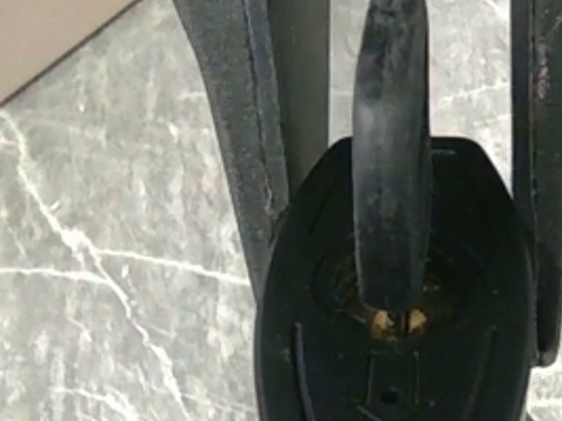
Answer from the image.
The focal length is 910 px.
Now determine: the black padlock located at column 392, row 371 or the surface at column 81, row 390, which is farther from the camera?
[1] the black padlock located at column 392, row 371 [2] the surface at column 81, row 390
2
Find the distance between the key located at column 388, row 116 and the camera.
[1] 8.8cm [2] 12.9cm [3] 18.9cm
1
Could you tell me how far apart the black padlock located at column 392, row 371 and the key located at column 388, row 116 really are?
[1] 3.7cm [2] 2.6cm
2
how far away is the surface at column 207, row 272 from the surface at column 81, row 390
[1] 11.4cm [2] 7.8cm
1
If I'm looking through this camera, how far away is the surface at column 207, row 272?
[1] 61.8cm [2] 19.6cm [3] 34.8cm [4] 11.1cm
1
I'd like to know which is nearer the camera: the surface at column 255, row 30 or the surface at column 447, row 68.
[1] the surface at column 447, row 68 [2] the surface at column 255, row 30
2
